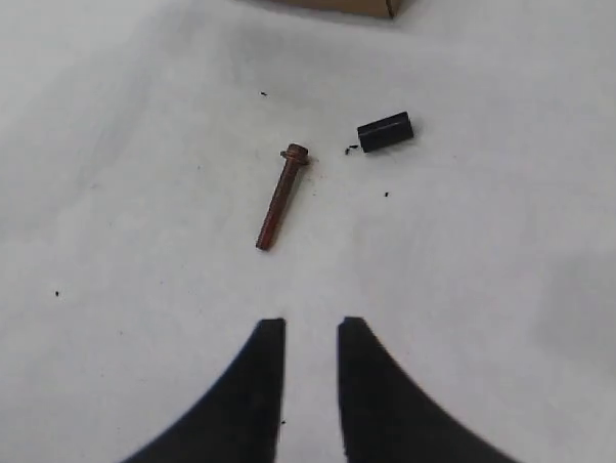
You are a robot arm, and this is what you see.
Give the depth of pixel (142, 115) relative to the camera. Reply in plain English. Somewhere near 40.2 cm.
how far away is pixel (72, 396) from pixel (378, 103)
Reply in plain English. Best guess: 29.6 cm.
Is pixel (10, 69) farther from the camera than pixel (243, 128)? yep
Camera distance of pixel (72, 396)? Reply in plain English. Depth: 35.9 cm.
Give the depth of pixel (294, 125) relative to the camera. Reply in plain English. Roughly 35.5 cm from the viewpoint.
between pixel (378, 103) and pixel (72, 18) which is further from camera
Reply in plain English. It's pixel (72, 18).
